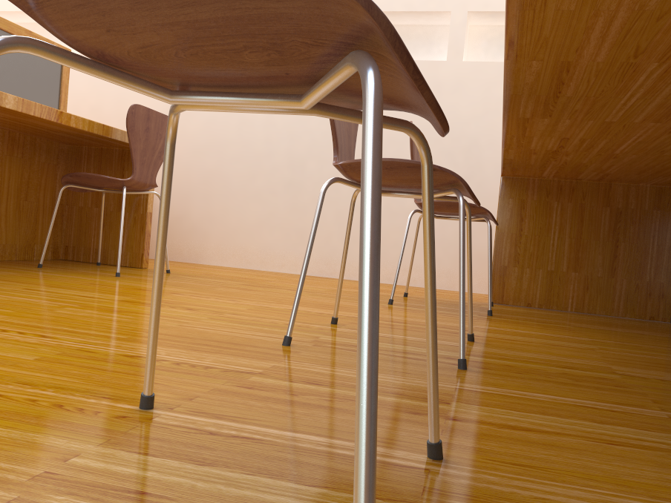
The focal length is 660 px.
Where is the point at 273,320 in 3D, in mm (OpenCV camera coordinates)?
(-162, 181, 1716)

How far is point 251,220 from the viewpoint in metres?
3.77

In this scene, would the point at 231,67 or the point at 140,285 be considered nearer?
the point at 231,67

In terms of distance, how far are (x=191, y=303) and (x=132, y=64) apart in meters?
1.48

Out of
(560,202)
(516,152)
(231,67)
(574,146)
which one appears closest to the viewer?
(231,67)

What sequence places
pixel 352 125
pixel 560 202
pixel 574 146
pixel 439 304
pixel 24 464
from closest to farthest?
pixel 24 464 → pixel 352 125 → pixel 574 146 → pixel 439 304 → pixel 560 202

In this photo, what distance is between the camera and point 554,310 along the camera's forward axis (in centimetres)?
283

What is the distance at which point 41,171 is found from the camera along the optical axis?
9.87 ft

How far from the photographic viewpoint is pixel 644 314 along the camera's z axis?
2.73 meters

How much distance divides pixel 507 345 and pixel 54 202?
2.34 m

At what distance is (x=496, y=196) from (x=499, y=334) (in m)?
1.72

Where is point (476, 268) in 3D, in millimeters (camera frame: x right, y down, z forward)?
(738, 88, 3466)

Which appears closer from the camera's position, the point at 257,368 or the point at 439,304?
the point at 257,368

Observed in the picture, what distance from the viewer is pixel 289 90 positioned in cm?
56

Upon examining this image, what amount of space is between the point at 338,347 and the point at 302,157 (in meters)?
2.42

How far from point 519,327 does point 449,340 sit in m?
0.52

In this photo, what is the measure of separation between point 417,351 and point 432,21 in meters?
2.71

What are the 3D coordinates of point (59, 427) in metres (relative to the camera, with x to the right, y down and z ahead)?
(-0.30, 0.19, 0.71)

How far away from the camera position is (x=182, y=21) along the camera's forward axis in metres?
0.43

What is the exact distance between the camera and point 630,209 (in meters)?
2.75

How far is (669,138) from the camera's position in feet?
5.56

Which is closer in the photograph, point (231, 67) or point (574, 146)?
point (231, 67)

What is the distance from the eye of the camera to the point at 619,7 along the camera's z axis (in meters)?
0.85
